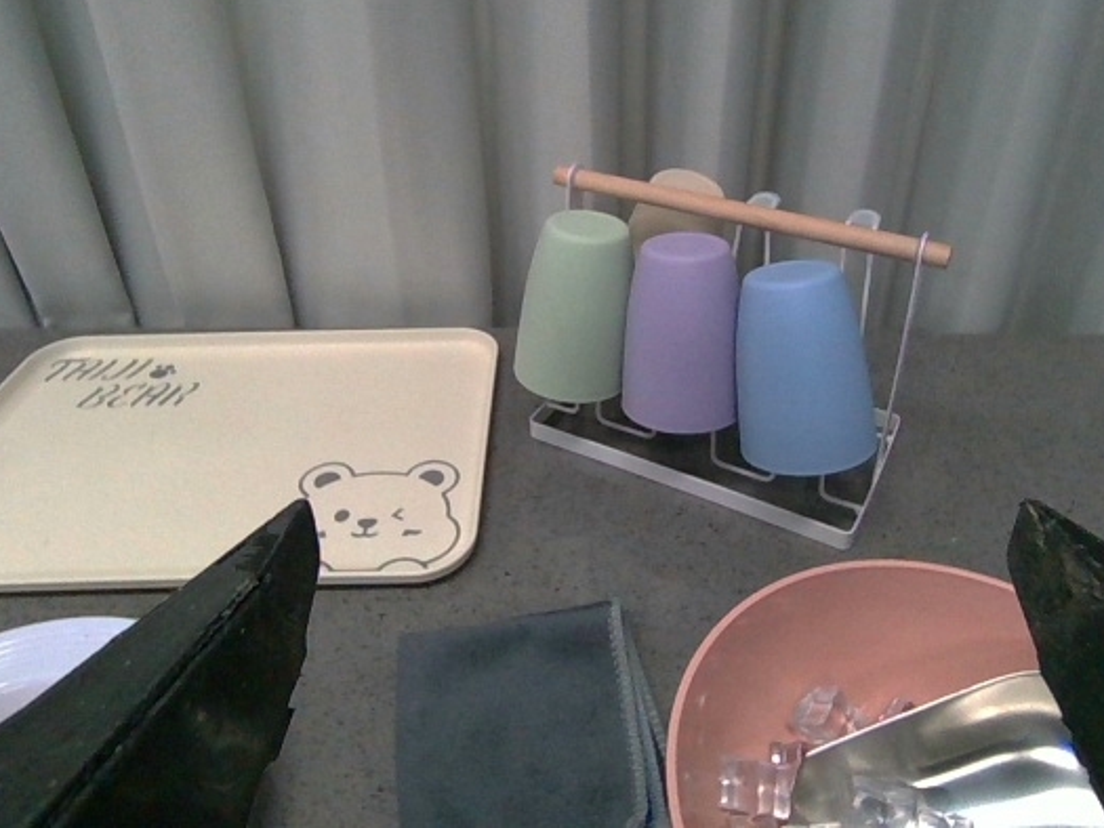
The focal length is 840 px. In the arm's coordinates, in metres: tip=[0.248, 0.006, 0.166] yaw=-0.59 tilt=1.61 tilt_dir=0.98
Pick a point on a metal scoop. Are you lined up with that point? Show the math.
Metal scoop: at (962, 749)
Where the gripper would land, going straight down: below the picture
Gap right in the picture ≈ 0.130 m
Gap up in the picture ≈ 0.127 m
Picture right, in the arm's axes = (cos(yaw), sin(yaw)) = (cos(-0.59), sin(-0.59)) = (0.831, -0.556)
Picture up, in the arm's axes = (-sin(yaw), cos(yaw)) = (0.556, 0.831)
Move = gap right * picture right + gap up * picture up = 0.130 * (0.831, -0.556) + 0.127 * (0.556, 0.831) = (0.179, 0.033) m
Target = tip + move = (0.248, 0.006) + (0.179, 0.033) = (0.427, 0.039) m
Distance to move = sqrt(0.179^2 + 0.033^2) = 0.182 m
Lined up (within 0.02 m)? 0.182 >= 0.02, so no
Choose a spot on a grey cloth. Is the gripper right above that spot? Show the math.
Grey cloth: at (526, 713)
Where the gripper would land, going straight down: below the picture
Gap right in the picture ≈ -0.042 m
Gap up in the picture ≈ 0.190 m
Picture right, in the arm's axes = (cos(yaw), sin(yaw)) = (cos(-0.59), sin(-0.59)) = (0.831, -0.556)
Picture up, in the arm's axes = (-sin(yaw), cos(yaw)) = (0.556, 0.831)
Move = gap right * picture right + gap up * picture up = -0.042 * (0.831, -0.556) + 0.190 * (0.556, 0.831) = (0.071, 0.181) m
Target = tip + move = (0.248, 0.006) + (0.071, 0.181) = (0.319, 0.187) m
Distance to move = sqrt(0.071^2 + 0.181^2) = 0.194 m
Lined up (within 0.02 m)? 0.194 >= 0.02, so no
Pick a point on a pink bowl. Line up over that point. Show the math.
Pink bowl: at (882, 629)
Where the gripper would land, going straight down: below the picture
Gap right in the picture ≈ 0.119 m
Gap up in the picture ≈ 0.187 m
Picture right, in the arm's axes = (cos(yaw), sin(yaw)) = (cos(-0.59), sin(-0.59)) = (0.831, -0.556)
Picture up, in the arm's axes = (-sin(yaw), cos(yaw)) = (0.556, 0.831)
Move = gap right * picture right + gap up * picture up = 0.119 * (0.831, -0.556) + 0.187 * (0.556, 0.831) = (0.203, 0.089) m
Target = tip + move = (0.248, 0.006) + (0.203, 0.089) = (0.451, 0.095) m
Distance to move = sqrt(0.203^2 + 0.089^2) = 0.222 m
Lined up already (within 0.02 m)? 0.222 >= 0.02, so no
